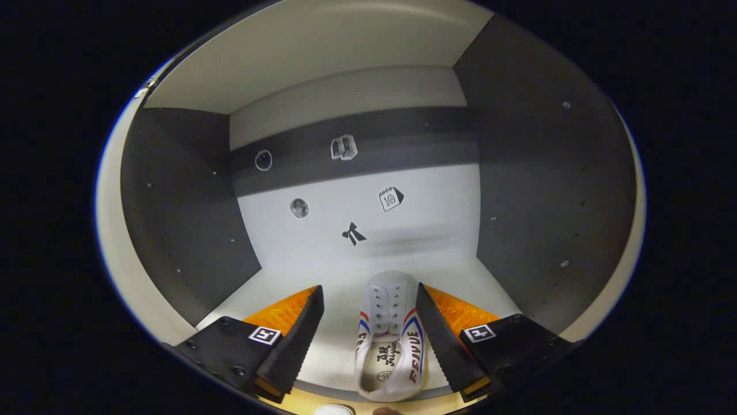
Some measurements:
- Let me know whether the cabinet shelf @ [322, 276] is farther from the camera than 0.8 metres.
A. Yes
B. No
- B
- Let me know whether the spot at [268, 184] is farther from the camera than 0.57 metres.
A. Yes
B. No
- B
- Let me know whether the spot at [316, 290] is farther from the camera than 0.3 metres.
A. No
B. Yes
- A
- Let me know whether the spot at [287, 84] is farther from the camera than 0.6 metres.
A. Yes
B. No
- B
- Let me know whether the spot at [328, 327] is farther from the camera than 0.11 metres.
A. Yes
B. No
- A
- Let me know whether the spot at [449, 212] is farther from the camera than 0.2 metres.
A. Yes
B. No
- A
